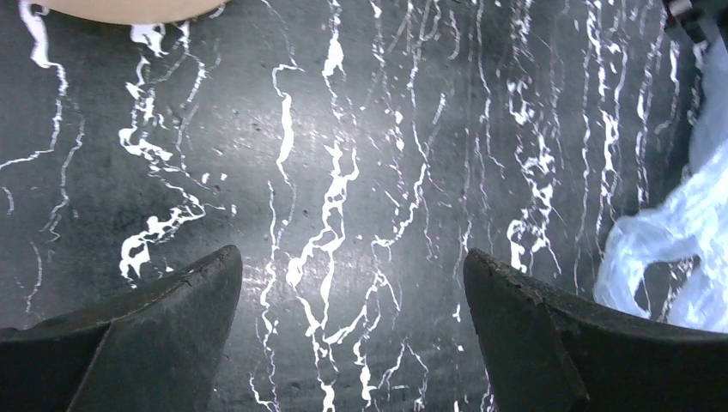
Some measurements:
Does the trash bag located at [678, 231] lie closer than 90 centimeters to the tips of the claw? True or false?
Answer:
true
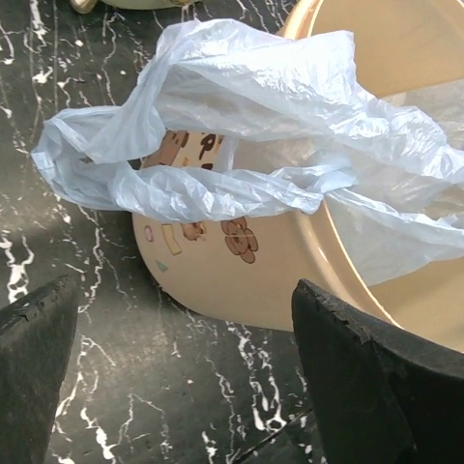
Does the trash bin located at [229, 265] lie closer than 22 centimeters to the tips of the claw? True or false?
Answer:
true
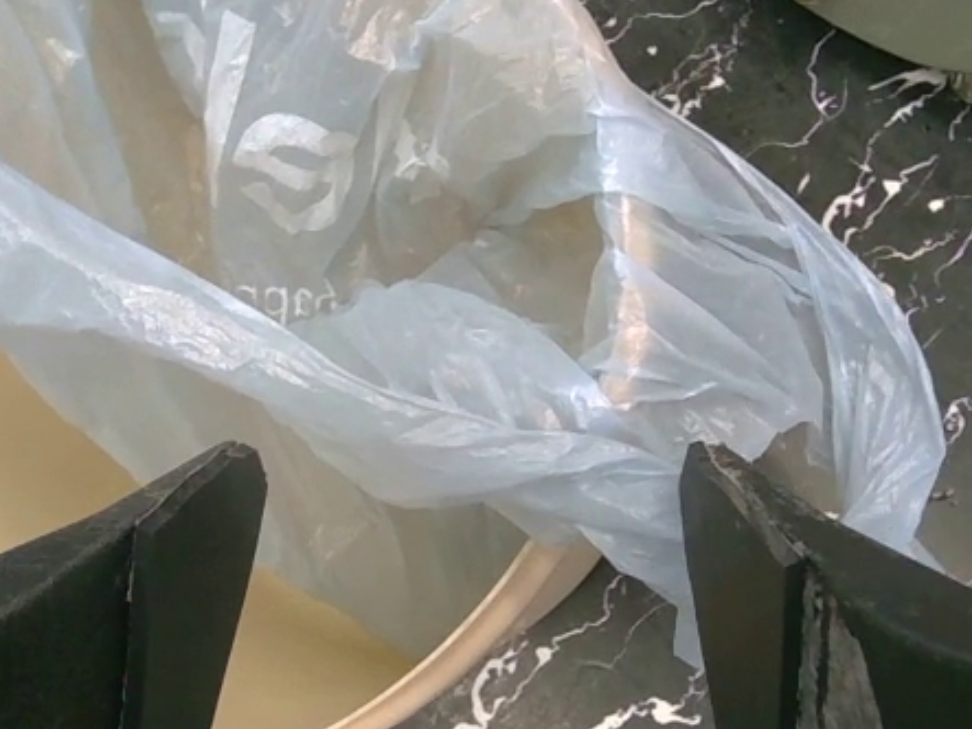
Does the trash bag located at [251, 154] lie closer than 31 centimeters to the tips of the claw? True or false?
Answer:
true
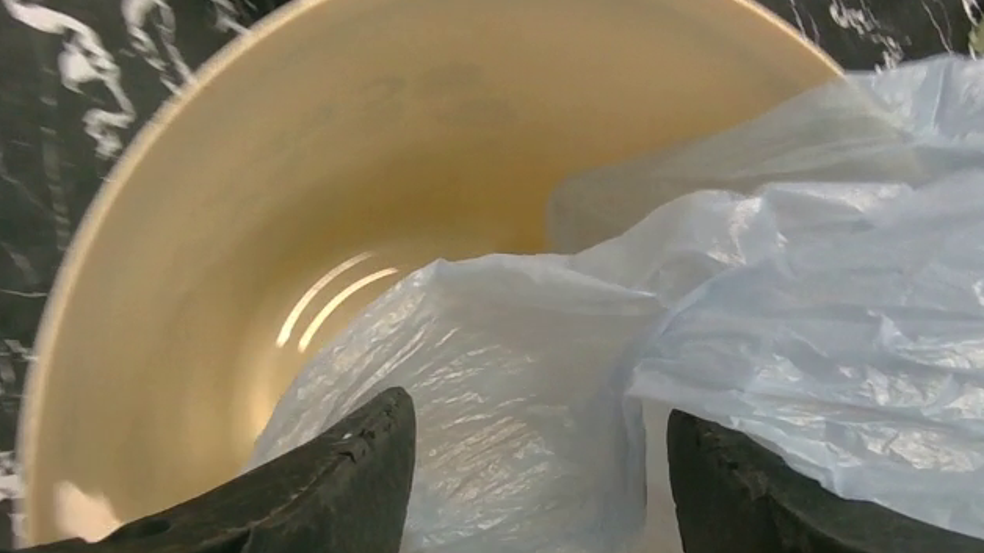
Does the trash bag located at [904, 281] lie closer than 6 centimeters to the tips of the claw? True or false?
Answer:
false
